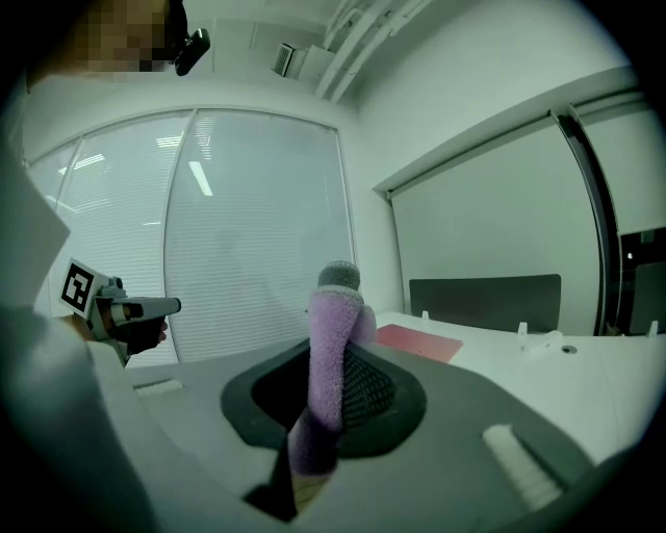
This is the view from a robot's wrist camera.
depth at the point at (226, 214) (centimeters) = 85.5
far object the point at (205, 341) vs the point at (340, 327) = point at (205, 341)
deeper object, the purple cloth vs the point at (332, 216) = point at (332, 216)
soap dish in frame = No
